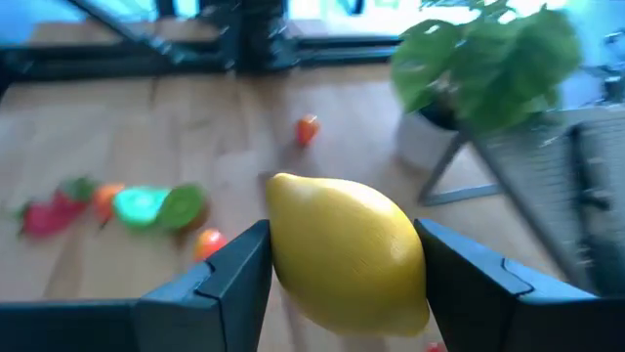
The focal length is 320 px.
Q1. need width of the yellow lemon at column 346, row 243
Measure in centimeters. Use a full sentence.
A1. Width-wise, the yellow lemon at column 346, row 243 comes in at 4.2 cm.

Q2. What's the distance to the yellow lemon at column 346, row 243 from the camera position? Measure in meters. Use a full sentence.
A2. Seen from the camera, the yellow lemon at column 346, row 243 lies at a depth of 0.083 m.

